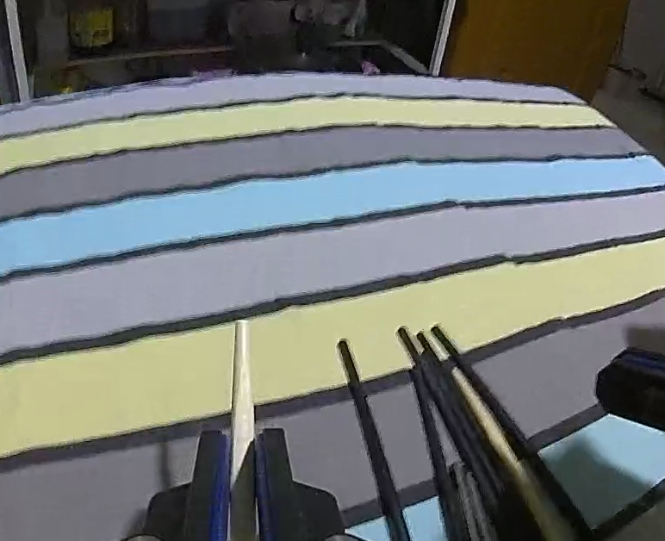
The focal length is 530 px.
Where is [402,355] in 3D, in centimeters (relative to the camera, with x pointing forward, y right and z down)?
(23.9, 3.3, 3.8)

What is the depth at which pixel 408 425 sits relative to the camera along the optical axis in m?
0.21

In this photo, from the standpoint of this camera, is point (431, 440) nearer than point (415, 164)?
Yes

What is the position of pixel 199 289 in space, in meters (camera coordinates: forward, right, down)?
(0.246, -0.063, 0.009)

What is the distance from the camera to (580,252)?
1.076ft

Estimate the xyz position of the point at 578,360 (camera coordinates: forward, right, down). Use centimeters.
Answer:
(25.6, 13.1, 4.4)

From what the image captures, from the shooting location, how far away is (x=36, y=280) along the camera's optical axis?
9.07 inches

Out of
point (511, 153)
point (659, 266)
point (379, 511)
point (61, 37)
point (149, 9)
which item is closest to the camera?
point (379, 511)

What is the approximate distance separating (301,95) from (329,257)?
19.6cm

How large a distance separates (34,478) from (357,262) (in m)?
0.19

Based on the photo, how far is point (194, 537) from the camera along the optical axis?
3.16 inches

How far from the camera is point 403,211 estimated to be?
31.8 centimetres

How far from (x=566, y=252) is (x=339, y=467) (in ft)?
0.71

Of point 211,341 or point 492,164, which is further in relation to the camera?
point 492,164

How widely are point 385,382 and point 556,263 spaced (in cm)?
15.6

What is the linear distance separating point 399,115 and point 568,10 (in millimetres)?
1511

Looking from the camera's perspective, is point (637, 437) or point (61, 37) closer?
point (637, 437)

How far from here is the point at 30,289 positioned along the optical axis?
8.89 inches

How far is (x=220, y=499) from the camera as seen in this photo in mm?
92

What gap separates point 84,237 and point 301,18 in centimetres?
130.7

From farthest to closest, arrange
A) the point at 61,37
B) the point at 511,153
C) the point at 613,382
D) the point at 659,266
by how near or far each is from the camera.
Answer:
the point at 61,37 > the point at 511,153 > the point at 659,266 > the point at 613,382

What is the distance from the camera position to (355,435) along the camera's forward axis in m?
0.20

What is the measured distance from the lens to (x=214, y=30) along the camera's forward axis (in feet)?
4.27
